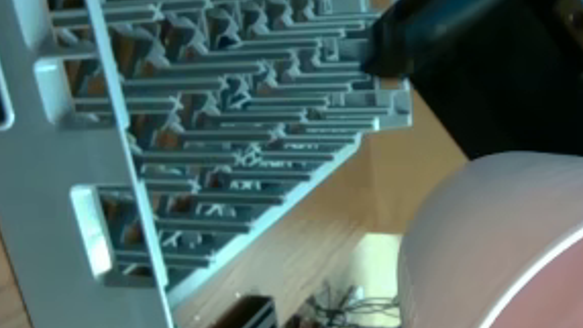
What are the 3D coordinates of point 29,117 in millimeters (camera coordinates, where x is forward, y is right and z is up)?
(387, -137, 24)

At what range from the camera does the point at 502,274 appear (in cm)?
8.0

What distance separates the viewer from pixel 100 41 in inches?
14.00

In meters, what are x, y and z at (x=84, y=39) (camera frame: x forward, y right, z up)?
(0.367, -0.103, 0.063)

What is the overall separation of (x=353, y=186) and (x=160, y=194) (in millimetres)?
416

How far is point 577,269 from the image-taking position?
0.130m

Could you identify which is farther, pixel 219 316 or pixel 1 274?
pixel 219 316

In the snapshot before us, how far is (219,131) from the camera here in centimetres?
54.9

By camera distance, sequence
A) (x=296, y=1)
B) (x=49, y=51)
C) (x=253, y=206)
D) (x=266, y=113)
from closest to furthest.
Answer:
(x=49, y=51), (x=253, y=206), (x=266, y=113), (x=296, y=1)

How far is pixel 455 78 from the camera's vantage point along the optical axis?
0.212 meters

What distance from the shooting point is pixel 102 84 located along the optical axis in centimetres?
37.3

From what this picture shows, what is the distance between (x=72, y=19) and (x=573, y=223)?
334 mm

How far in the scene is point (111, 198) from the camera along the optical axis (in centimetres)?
40.5

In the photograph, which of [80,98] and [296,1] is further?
[296,1]

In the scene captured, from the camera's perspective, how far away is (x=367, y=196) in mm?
961

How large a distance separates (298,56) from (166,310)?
37.7 centimetres

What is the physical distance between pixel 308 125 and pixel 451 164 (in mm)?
295

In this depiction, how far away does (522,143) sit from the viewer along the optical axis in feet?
0.650

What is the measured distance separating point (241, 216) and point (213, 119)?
0.398 ft

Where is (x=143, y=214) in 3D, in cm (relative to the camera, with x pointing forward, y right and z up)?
(38.4, -7.8, -2.9)

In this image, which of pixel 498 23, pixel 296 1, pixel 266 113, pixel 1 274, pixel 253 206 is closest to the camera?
pixel 498 23

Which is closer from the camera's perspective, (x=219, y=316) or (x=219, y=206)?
(x=219, y=206)

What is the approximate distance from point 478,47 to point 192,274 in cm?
34.9
